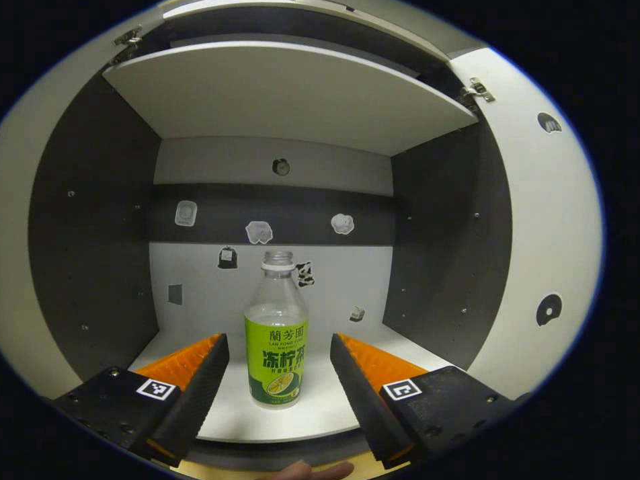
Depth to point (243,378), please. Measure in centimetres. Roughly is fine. 23
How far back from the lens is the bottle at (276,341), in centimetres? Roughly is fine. 17
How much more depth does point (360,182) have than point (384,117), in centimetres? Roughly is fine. 14
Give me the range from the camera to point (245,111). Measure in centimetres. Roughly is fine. 26
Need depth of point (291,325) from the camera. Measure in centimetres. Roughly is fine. 17
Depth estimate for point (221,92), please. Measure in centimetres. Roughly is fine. 20
